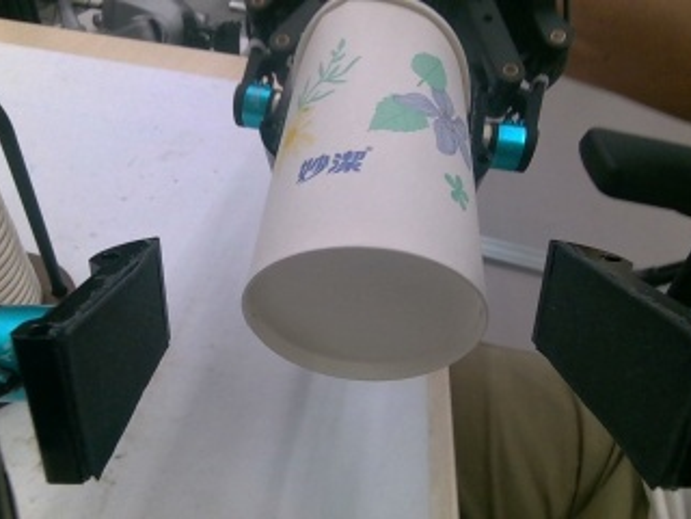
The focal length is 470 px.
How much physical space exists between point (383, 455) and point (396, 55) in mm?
182

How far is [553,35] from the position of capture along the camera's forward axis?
0.551 feet

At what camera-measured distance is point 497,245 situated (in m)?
1.22

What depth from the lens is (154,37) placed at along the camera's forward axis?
1757 millimetres

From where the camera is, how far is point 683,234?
1.37 metres

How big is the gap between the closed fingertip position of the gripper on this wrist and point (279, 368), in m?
0.15

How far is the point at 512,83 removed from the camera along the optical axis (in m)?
0.16

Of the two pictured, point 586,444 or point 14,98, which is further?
point 14,98

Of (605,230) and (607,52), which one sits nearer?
(607,52)

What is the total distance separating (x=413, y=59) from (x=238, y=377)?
0.603ft

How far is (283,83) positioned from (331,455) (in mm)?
167

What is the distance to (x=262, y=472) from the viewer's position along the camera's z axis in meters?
0.21

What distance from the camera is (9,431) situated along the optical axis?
20.4 centimetres

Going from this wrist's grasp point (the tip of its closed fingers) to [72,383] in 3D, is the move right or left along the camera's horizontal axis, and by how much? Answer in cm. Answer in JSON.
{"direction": "left", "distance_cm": 4.0}

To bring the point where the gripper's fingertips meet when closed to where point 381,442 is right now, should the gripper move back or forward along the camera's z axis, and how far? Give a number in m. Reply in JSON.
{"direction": "forward", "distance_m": 0.119}

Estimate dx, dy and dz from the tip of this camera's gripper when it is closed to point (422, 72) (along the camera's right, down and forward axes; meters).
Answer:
(0.018, -0.054, 0.003)

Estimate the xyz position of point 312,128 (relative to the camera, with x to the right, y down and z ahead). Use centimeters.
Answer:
(-0.8, -3.0, 10.9)

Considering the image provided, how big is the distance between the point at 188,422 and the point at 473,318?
0.568ft

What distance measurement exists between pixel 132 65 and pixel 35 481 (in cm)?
44.3

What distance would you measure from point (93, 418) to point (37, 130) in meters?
0.40

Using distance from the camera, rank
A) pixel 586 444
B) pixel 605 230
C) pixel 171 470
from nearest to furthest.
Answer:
pixel 171 470 < pixel 586 444 < pixel 605 230

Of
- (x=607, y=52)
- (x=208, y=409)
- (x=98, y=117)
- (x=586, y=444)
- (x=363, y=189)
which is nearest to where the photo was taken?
(x=363, y=189)

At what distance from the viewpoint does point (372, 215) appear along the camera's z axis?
0.09 meters

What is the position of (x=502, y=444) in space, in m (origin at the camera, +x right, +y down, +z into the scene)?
(0.109, 0.129, 0.337)

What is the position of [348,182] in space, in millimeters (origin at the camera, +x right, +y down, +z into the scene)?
(0, -15, 94)

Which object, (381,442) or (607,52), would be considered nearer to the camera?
(381,442)

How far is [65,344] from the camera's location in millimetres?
64
